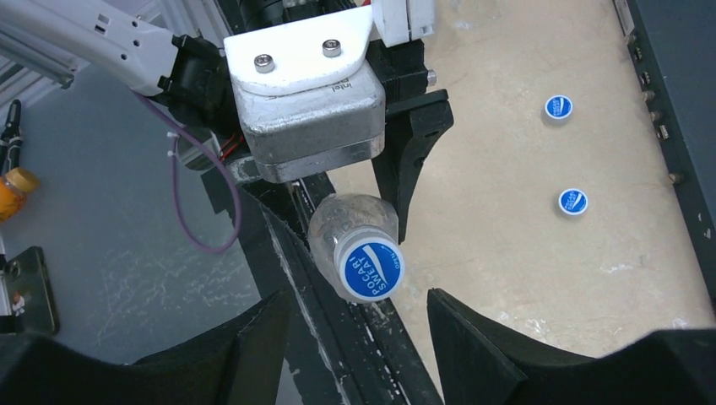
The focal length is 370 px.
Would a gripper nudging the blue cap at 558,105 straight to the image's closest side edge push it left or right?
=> right
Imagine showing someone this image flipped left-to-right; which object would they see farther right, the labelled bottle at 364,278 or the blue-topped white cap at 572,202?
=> the labelled bottle
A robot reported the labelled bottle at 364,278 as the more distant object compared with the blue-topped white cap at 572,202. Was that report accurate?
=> no
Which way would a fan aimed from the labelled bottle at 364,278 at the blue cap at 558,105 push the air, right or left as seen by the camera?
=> right
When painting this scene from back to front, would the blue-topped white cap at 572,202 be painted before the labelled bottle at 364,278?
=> yes
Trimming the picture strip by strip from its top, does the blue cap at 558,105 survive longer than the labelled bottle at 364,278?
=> no
